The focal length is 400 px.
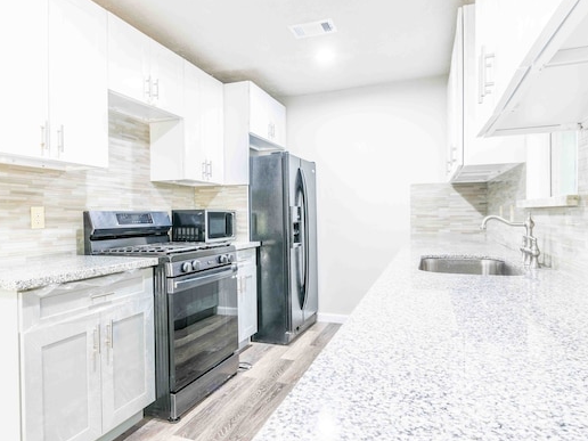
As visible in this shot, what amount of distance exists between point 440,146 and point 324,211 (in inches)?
50.2

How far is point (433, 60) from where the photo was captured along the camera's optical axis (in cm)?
348

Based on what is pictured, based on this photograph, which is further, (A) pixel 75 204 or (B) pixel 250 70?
(B) pixel 250 70

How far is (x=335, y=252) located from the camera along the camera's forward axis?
4.23 metres

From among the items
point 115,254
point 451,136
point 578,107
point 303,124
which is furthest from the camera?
point 303,124

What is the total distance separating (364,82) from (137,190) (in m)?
2.42

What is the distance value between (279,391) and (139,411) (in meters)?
0.88

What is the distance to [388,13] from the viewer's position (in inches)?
104

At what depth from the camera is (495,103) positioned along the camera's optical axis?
1.06 metres

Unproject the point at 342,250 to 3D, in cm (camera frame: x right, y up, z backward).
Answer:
(49, -31, -421)

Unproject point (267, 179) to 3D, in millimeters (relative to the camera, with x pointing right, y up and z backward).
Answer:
(-240, 361, -3550)

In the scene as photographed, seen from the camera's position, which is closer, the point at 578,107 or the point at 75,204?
the point at 578,107

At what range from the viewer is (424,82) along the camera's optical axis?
3954 mm

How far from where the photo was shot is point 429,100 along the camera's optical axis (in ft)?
12.9

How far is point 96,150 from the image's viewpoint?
2088mm

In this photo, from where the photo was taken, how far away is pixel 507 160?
2101 mm

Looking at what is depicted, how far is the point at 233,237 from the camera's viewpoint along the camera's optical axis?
3.36m

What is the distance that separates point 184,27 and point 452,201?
8.97 feet

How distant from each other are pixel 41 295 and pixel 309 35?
240 centimetres

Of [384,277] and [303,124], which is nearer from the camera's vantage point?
[384,277]

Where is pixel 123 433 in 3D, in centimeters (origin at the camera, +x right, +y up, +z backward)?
(-87, -109, -200)

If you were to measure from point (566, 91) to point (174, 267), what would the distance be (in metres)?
1.85

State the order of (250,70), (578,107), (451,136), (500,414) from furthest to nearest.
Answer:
(250,70), (451,136), (578,107), (500,414)
